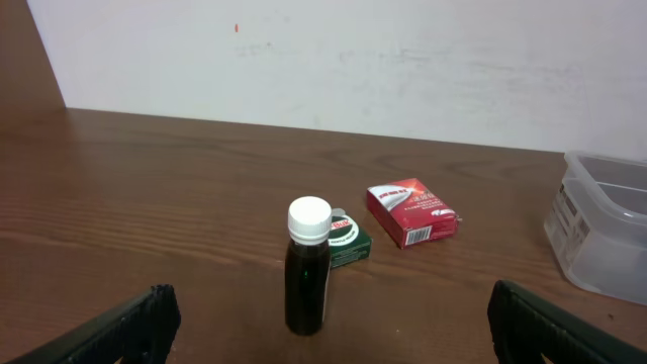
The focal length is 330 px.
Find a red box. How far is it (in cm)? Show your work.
Position in the image: (419, 220)
Opposite edges: (378, 220), (443, 203)
Size in the image = √((443 − 378)² + (220 − 203)²) = 67 px
Real size ≈ 7.6 cm
Depth = focal length × real size ÷ size in the image = 330 × 7.6 ÷ 67 = 37.4 cm
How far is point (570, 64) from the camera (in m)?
0.52
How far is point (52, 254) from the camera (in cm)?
31.8
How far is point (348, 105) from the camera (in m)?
0.58
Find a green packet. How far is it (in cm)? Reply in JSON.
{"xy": [349, 239], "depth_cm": 32.4}
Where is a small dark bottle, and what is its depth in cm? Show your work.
Position in the image: (308, 213)
Opposite edges: (285, 265), (328, 266)
Size in the image = √((328 − 285)² + (266 − 265)²) = 43 px
Real size ≈ 3.0 cm
Depth = focal length × real size ÷ size in the image = 330 × 3.0 ÷ 43 = 23.0 cm
